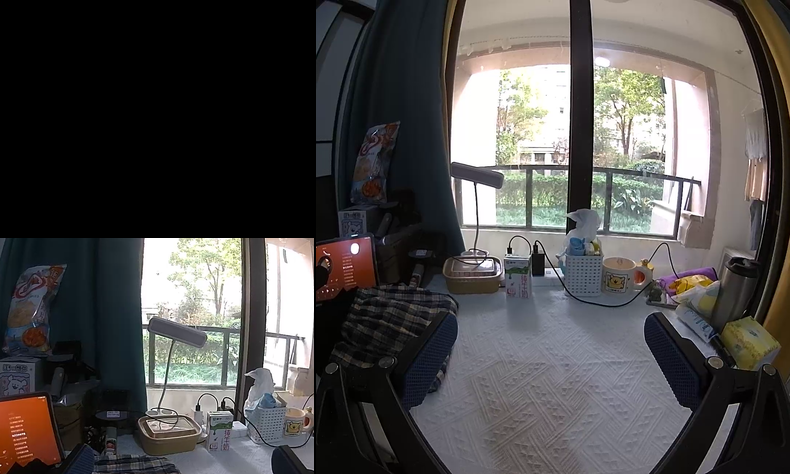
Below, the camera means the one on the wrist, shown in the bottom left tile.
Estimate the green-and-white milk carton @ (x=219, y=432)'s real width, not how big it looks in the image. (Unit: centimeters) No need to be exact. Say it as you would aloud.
six centimetres
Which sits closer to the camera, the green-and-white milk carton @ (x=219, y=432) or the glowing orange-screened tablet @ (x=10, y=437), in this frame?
the glowing orange-screened tablet
